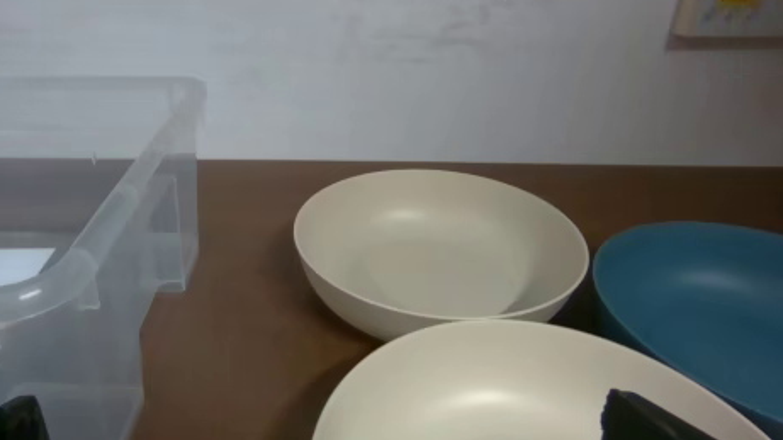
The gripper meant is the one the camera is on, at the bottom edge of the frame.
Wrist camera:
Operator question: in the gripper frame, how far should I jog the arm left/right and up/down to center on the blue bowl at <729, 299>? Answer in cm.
29 cm right, then 14 cm down
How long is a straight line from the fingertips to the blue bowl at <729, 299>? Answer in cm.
41 cm
